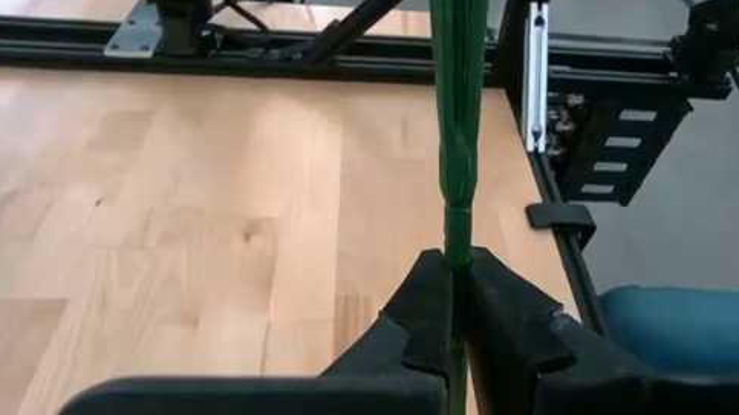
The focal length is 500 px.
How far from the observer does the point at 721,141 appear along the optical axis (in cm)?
196.8

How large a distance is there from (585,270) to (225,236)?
0.979 feet

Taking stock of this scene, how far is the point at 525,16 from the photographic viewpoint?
502mm

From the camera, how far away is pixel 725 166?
1859 mm

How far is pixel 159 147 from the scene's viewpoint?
483 mm

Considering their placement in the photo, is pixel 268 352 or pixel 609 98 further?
pixel 609 98

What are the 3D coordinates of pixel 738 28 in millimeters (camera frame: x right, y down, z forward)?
(413, -200, 516)

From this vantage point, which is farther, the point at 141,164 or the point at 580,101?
the point at 580,101

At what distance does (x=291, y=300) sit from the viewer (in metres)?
0.375

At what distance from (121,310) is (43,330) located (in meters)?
0.049

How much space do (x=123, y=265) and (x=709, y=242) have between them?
5.839ft

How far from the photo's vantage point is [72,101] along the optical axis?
1.718 ft

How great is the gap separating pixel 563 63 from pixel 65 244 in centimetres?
56.1

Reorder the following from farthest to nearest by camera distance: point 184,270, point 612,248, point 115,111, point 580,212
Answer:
point 612,248
point 115,111
point 580,212
point 184,270

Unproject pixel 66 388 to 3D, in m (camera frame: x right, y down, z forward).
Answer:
(-0.190, 0.114, 0.327)

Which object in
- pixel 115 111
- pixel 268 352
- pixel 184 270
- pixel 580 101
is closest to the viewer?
pixel 268 352

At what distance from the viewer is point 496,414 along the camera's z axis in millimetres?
74

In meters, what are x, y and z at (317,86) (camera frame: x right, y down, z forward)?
(-0.058, -0.137, 0.562)

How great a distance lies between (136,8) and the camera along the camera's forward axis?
60.7cm

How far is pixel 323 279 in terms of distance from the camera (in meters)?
0.389

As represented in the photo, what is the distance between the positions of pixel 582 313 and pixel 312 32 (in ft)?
1.419

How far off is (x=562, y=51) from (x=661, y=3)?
107.51 inches
